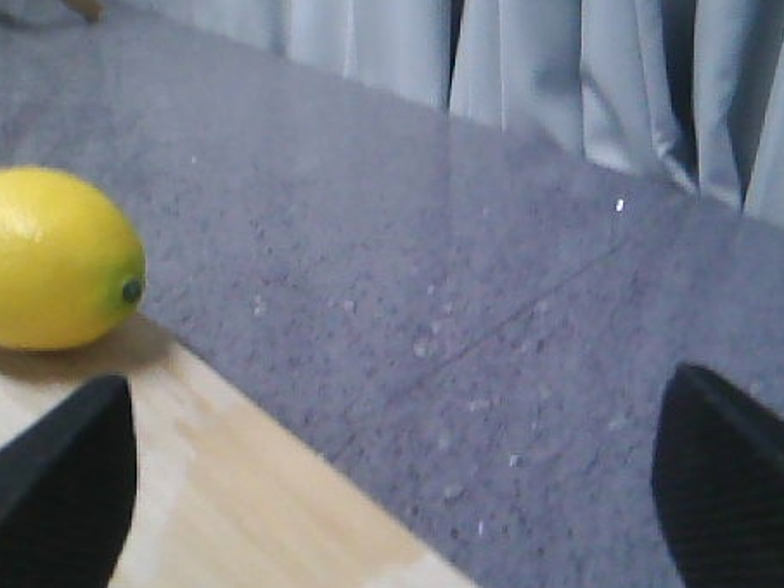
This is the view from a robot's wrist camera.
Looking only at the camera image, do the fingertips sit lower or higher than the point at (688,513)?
higher

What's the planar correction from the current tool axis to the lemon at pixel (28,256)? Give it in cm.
12.3 cm left / 4.6 cm down

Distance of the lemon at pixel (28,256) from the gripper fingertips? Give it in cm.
20.7 cm

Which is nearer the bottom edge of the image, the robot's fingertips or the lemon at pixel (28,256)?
the robot's fingertips

